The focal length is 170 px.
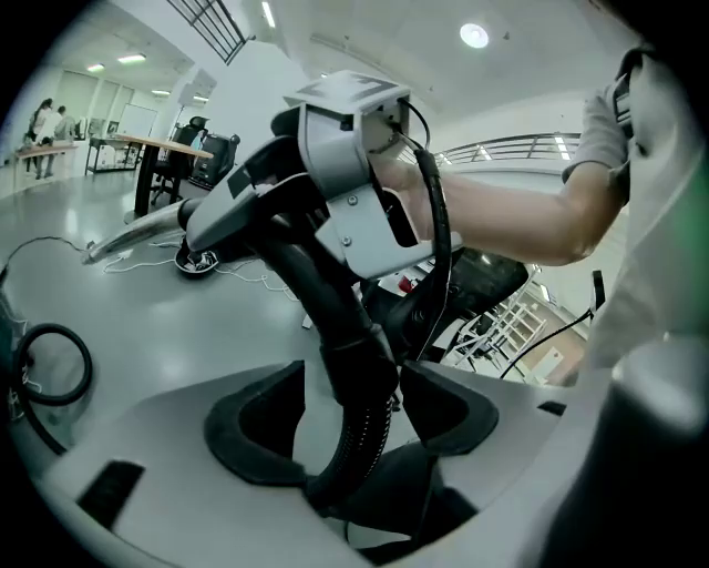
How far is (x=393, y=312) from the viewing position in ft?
2.274

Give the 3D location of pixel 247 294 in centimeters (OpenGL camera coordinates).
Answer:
(-78.9, -10.8, -112.8)

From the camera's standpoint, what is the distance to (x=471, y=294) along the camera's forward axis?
607 millimetres

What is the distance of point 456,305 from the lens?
63.1 cm

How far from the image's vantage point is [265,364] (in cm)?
78.9

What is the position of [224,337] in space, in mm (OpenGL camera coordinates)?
(-710, -318, -762)

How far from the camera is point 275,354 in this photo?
0.870 metres

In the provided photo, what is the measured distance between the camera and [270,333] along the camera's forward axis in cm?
97.5

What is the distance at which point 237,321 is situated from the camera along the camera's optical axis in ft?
2.953

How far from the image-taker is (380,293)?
0.857m

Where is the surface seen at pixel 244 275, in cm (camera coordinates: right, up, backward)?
(-92.1, 3.7, -127.0)

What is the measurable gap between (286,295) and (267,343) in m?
0.536

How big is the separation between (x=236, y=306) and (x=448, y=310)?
1.228 meters

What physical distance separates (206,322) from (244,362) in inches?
13.01

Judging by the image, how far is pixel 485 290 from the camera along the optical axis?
595 millimetres
